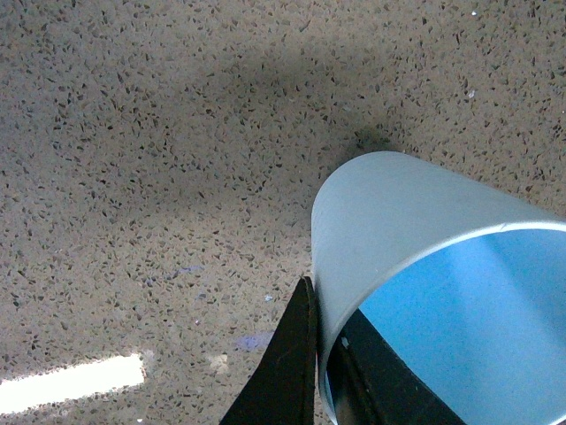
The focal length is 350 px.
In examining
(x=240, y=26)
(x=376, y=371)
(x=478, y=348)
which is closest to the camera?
(x=376, y=371)

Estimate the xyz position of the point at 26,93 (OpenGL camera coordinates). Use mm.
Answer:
(-107, 52, -146)

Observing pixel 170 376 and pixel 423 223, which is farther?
pixel 170 376

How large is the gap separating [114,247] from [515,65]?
0.200m

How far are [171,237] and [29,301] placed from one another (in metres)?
0.071

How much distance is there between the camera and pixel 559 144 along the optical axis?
0.166 meters

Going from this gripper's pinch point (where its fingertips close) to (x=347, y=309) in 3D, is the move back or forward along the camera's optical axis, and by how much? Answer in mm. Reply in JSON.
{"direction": "back", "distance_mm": 29}

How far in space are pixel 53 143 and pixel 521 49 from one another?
0.211 m

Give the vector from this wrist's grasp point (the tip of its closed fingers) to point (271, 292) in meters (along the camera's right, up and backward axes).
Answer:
(-0.014, -0.014, -0.066)

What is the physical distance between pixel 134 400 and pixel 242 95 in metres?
0.154

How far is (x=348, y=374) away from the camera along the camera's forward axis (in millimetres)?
69

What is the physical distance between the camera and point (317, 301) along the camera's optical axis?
88mm

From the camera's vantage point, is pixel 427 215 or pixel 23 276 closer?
pixel 427 215

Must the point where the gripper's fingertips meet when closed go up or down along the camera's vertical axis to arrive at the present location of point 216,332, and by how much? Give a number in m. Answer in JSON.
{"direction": "down", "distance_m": 0.034}

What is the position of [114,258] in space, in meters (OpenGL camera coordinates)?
(-0.076, -0.019, -0.160)

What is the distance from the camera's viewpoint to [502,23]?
156 mm

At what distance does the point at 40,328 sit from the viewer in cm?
16.2

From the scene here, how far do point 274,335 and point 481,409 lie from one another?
74 millimetres

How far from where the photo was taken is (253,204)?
16.1 centimetres

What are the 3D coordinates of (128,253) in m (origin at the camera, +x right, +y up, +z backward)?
(-0.070, -0.016, -0.160)

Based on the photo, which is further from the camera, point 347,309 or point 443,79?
point 443,79

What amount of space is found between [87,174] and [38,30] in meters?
0.060

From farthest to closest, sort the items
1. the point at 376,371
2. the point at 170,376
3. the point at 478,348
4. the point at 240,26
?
1. the point at 170,376
2. the point at 240,26
3. the point at 478,348
4. the point at 376,371

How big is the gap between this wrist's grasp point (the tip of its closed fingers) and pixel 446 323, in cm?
6.1

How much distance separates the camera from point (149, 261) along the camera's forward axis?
161 mm

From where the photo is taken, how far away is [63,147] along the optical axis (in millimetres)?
151

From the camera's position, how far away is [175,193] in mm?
157
